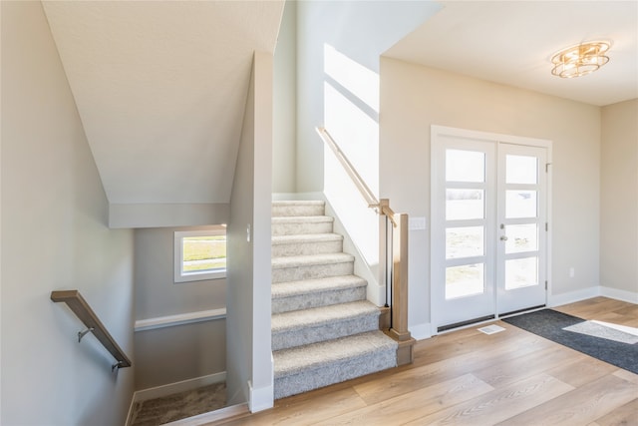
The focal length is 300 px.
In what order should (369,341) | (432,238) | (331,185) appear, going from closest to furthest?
(369,341), (432,238), (331,185)

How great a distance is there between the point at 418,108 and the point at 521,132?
1.56 metres

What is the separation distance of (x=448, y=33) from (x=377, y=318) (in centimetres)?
249

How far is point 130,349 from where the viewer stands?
377cm

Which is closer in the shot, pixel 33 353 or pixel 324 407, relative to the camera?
pixel 33 353

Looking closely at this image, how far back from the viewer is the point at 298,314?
260 centimetres

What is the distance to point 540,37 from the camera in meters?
2.53

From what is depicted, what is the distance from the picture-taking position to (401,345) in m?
2.49

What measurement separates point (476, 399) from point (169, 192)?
2966 millimetres

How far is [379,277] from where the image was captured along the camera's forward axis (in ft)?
9.15

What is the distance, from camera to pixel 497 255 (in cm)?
347

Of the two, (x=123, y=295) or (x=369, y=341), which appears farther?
(x=123, y=295)

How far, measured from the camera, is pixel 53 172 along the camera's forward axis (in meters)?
1.64

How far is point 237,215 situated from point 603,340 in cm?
370

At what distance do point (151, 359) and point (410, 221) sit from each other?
13.2 feet

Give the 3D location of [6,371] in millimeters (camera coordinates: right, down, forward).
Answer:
(-1271, 645, 1230)

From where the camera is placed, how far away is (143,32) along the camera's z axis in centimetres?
170

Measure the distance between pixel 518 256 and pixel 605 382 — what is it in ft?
5.19

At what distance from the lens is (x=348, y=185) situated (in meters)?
3.30

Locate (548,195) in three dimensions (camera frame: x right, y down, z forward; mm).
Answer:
(2927, -229, 3854)

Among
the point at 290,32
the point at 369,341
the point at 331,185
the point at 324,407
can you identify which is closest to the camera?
the point at 324,407

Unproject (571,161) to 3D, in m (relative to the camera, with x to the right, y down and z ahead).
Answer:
(3.37, -0.69, 4.04)

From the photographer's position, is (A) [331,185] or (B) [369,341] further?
(A) [331,185]
